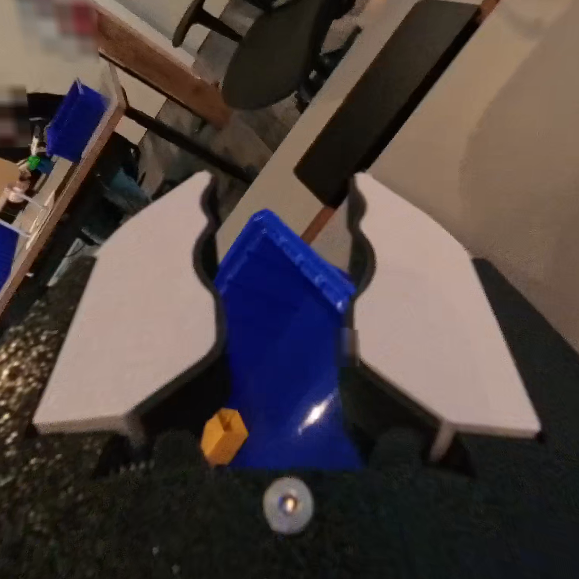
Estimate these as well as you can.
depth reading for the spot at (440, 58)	15.8 inches
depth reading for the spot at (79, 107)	57.8 inches
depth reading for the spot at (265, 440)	17.0 inches
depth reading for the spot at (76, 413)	2.6 inches
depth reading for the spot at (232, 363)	17.5 inches
